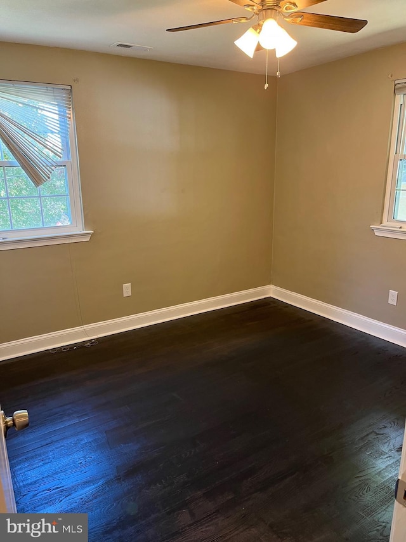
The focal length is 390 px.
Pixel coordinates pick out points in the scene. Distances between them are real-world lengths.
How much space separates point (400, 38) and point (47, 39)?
2572 mm

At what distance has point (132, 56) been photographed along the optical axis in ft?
10.7

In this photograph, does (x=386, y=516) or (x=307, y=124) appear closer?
(x=386, y=516)

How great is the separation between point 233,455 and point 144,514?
552mm

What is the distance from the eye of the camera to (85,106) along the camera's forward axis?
3146 millimetres

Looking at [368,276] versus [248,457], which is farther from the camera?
[368,276]

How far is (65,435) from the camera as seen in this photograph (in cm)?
226

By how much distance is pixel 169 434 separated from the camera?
2252 millimetres

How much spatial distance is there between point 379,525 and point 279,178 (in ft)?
11.1

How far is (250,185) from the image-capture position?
4.21 metres

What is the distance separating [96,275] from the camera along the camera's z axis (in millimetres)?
3473

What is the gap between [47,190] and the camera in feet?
10.3

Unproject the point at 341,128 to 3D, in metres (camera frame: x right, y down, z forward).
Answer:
(1.26, -1.30, 3.56)

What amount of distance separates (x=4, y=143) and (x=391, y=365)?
336 centimetres

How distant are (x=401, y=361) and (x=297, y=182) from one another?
203cm

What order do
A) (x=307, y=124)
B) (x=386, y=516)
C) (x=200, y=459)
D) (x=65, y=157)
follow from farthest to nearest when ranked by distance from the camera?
(x=307, y=124), (x=65, y=157), (x=200, y=459), (x=386, y=516)

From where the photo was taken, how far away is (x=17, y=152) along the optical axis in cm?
293

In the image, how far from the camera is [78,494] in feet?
5.99

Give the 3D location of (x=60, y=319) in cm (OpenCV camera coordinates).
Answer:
(-123, 42, 337)

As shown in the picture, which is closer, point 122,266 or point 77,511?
point 77,511

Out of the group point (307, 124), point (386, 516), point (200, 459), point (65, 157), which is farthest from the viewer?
point (307, 124)

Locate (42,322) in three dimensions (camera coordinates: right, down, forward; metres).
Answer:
(-1.35, 0.43, 3.29)

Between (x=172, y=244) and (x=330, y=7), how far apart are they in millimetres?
2272
